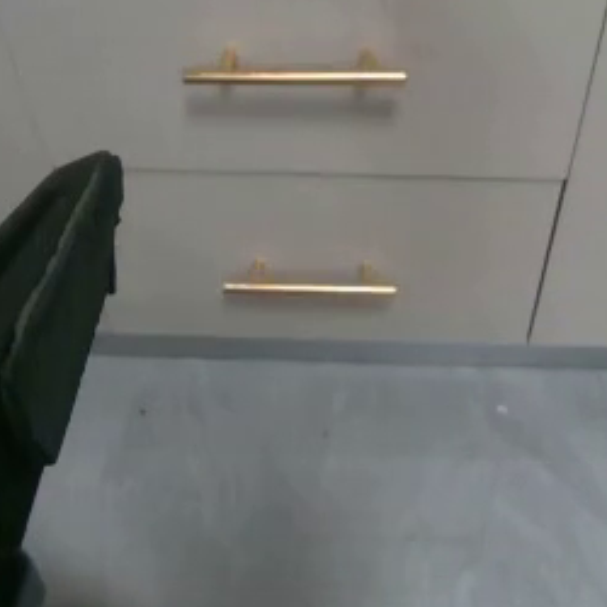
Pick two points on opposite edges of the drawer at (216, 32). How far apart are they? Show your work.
Actual size ~ 38.9 cm
Edge pixels: (5, 27), (595, 41)
Apparent size = sqrt((595 - 5)**2 + (41 - 27)**2) = 590 px
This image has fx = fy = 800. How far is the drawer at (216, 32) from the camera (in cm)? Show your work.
Distance from the camera = focal length * actual size / apparent size = 800 * 38.9 / 590 = 52.7 cm
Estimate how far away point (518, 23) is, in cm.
50.7
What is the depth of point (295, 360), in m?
0.846
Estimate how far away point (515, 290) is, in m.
0.681
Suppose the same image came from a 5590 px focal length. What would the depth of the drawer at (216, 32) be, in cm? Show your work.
Distance from the camera = focal length * actual size / apparent size = 5590 * 38.9 / 590 = 368.6 cm
